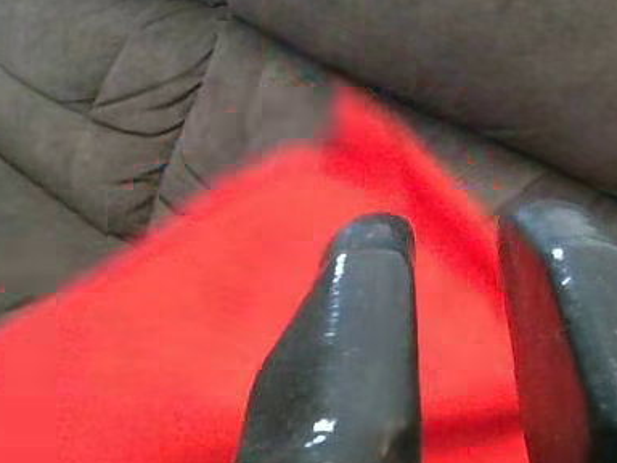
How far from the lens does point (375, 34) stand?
1.922 ft

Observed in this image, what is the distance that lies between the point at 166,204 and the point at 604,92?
1.748 ft

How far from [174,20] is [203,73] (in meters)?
0.08

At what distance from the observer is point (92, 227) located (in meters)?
0.88

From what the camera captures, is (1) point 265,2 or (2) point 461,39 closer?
(2) point 461,39

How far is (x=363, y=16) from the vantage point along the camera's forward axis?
58.7cm

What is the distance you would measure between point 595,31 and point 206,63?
466 mm

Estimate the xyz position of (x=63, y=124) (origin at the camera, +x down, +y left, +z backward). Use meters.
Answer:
(-0.142, 0.325, -0.898)

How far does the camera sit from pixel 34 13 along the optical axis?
2.999 ft

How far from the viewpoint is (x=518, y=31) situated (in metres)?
0.49

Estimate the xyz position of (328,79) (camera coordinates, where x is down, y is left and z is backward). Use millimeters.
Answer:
(-153, -21, -656)

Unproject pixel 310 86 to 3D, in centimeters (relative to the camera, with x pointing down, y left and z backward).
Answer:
(-14.8, -0.3, -66.8)

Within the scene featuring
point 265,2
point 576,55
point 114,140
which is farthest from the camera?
point 114,140

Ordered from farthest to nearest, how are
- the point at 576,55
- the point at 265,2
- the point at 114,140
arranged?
the point at 114,140
the point at 265,2
the point at 576,55

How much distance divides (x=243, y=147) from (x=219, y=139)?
4.2cm

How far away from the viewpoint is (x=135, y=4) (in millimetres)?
837

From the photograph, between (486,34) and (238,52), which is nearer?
(486,34)

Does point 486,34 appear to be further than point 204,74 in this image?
No

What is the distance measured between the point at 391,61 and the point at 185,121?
1.026 ft

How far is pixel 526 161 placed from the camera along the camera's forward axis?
1.751 feet

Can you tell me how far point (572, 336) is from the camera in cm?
6.2

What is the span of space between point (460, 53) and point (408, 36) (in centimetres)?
5.3

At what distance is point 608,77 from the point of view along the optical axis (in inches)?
17.84
